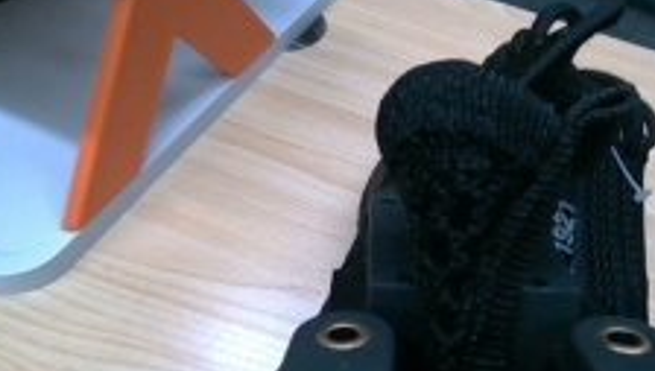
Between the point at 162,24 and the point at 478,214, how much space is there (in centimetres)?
19.2

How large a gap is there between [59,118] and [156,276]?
0.302 feet

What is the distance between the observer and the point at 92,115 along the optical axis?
240mm

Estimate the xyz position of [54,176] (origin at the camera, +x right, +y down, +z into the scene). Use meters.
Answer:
(-0.111, -0.003, 0.273)

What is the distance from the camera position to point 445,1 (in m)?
0.387

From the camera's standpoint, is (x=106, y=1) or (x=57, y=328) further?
(x=106, y=1)

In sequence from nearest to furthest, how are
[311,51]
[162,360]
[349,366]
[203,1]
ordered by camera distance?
[349,366] → [162,360] → [203,1] → [311,51]

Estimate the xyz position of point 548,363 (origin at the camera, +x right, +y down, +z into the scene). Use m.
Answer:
(0.029, 0.023, 0.079)

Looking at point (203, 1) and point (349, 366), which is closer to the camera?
point (349, 366)

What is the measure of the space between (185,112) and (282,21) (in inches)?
3.32

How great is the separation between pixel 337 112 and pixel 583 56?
6.03 inches

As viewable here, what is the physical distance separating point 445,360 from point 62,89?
0.899ft

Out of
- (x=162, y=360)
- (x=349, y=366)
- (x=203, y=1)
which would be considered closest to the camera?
(x=349, y=366)

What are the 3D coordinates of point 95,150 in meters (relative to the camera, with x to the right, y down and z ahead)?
(-0.084, -0.012, 0.242)

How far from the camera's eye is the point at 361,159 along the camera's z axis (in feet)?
0.984

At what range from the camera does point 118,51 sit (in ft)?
0.766

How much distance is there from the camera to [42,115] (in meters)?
0.297

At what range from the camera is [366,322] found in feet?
0.256

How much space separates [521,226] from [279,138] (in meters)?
0.230

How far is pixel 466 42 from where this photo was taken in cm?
36.1

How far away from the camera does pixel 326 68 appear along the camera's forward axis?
13.43 inches

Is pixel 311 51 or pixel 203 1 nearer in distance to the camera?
pixel 203 1

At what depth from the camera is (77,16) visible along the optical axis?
13.57 inches
